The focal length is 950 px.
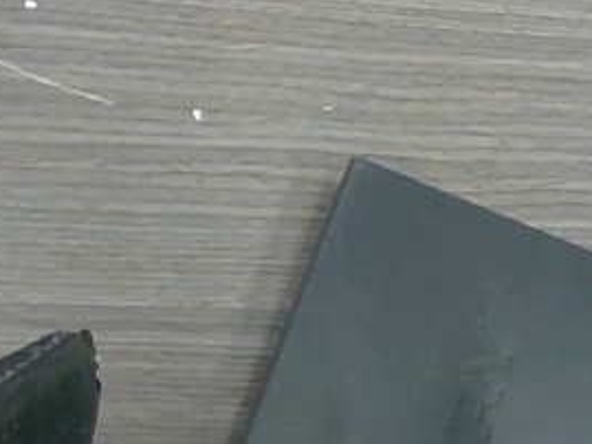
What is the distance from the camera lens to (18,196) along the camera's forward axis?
25.5 cm

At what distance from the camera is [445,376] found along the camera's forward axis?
0.741 feet

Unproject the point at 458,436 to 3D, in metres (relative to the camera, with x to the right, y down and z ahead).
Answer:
(0.039, 0.051, 0.222)

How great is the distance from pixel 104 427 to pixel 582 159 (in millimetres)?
153

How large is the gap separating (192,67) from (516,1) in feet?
0.329

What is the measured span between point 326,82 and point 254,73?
2.1 cm

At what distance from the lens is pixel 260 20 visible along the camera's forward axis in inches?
10.91

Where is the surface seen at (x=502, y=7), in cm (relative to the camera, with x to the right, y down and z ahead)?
(6.3, -6.5, 28.7)

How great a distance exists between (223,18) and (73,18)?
4.1cm

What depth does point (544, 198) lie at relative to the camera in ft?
0.885

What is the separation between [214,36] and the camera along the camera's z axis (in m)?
0.274

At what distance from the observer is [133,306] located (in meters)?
0.250

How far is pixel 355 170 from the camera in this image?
0.788 ft

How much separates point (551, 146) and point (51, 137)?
0.460 ft

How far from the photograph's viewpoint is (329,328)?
22.8cm

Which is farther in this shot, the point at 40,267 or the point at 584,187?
the point at 584,187

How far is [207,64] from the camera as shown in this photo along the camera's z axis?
271 millimetres

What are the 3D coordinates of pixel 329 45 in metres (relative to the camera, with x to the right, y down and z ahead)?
(0.010, -0.051, 0.277)

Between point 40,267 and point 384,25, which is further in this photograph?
point 384,25
